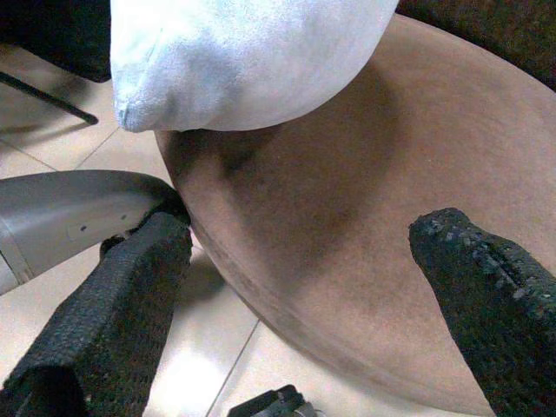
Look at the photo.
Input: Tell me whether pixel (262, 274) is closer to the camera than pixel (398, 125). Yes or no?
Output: Yes
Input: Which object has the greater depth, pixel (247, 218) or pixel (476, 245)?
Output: pixel (247, 218)
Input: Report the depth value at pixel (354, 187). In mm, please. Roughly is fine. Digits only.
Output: 372
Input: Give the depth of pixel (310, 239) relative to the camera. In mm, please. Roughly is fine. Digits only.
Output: 354
